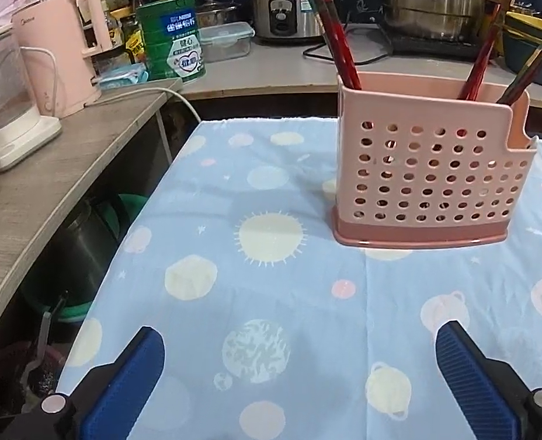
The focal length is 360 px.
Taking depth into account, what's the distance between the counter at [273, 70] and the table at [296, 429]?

0.669 m

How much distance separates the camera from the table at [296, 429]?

0.203 m

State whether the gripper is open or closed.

Wide open

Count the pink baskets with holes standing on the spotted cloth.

There is one pink basket on the cloth.

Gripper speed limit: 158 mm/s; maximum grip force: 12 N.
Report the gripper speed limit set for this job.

158 mm/s

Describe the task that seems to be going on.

The gripper seems to be handling the dark red sticks in the pink holder.

